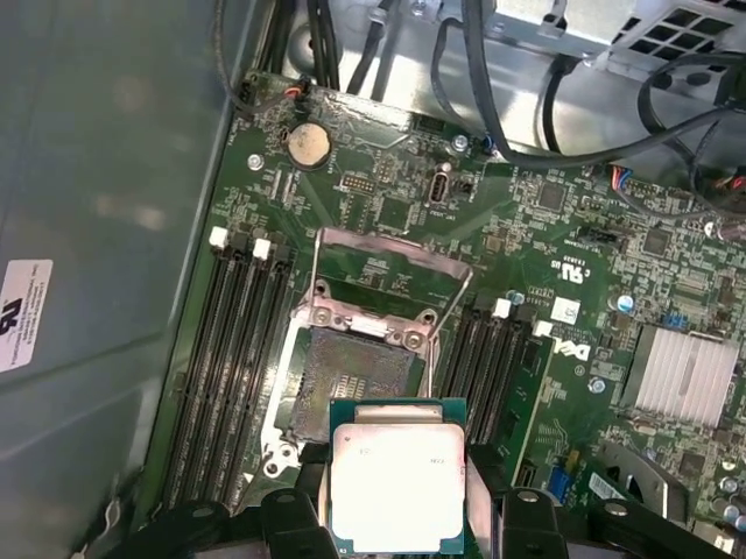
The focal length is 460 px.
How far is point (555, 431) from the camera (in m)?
0.24
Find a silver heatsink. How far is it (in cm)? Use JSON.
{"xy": [680, 375], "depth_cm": 22.6}
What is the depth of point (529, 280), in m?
0.23
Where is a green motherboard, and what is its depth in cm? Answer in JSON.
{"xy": [597, 278], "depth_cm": 23.5}
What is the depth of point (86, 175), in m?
0.13
